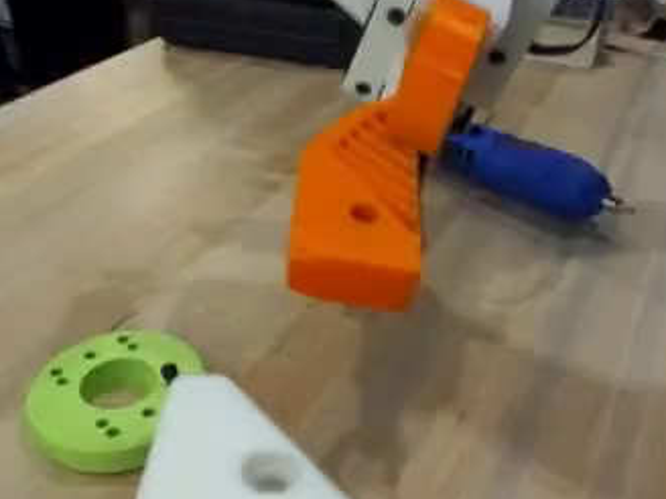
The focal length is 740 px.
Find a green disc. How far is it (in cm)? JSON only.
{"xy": [94, 402], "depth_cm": 38.5}
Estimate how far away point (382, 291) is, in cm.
22.0
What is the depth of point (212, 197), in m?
0.57
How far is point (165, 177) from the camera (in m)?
0.60
